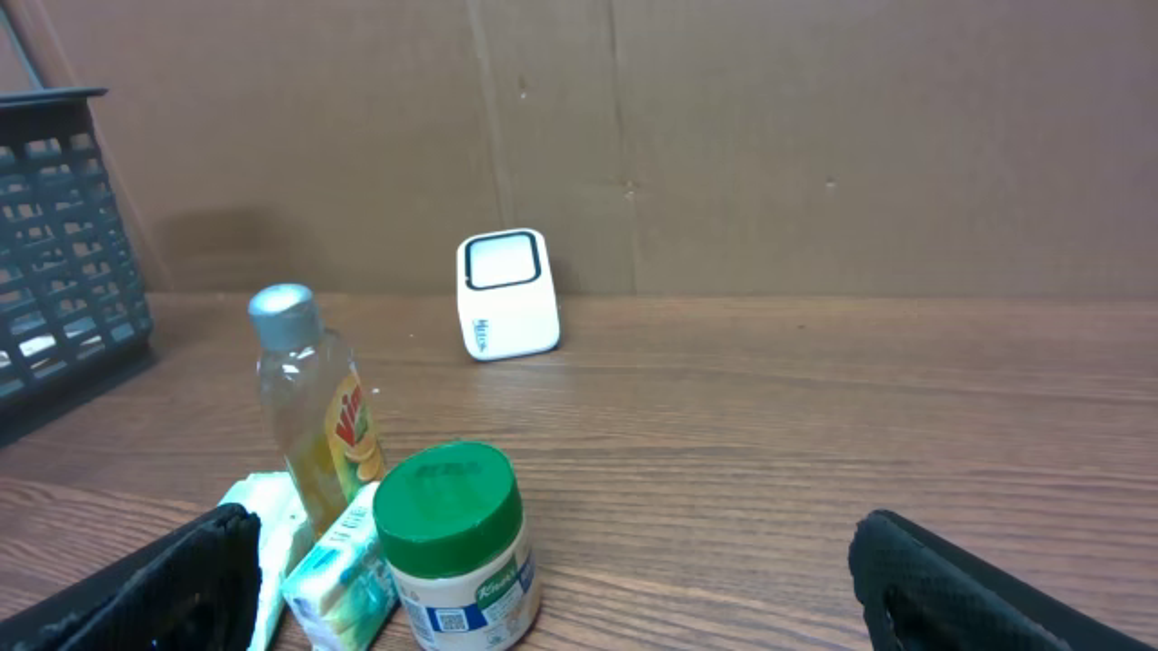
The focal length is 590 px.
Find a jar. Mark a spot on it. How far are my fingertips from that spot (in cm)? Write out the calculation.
Where the fingertips would meet: at (572, 538), depth: about 9.5 cm
Jar: at (447, 503), depth: about 26.0 cm
Ahead = object depth - fingertip depth = 26.0 - 9.5 = 16.5 cm
Right of the fingertips: about -5.6 cm
Down from the fingertips: about 4.6 cm
Distance = sqrt(ahead^2 + right^2 + down^2) = sqrt(16.5^2 + (-5.6)^2 + 4.6^2) = 18.0 cm
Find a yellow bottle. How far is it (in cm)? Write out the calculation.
Pixel: (315, 407)
Opposite edges: (278, 286), (345, 506)
Apparent size = sqrt((345 - 278)^2 + (506 - 286)^2) = 230 px
True size: about 12.5 cm
Depth = focal length * true size / apparent size = 590 * 12.5 / 230 = 32.1 cm
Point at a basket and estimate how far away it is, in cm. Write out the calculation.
Pixel: (75, 310)
Opposite edges: (75, 89), (75, 377)
Apparent size = 377 - 89 = 288 px
True size: about 26.6 cm
Depth = focal length * true size / apparent size = 590 * 26.6 / 288 = 54.5 cm
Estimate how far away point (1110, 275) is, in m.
0.51
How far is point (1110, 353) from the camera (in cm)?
44.4
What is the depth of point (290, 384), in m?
0.30
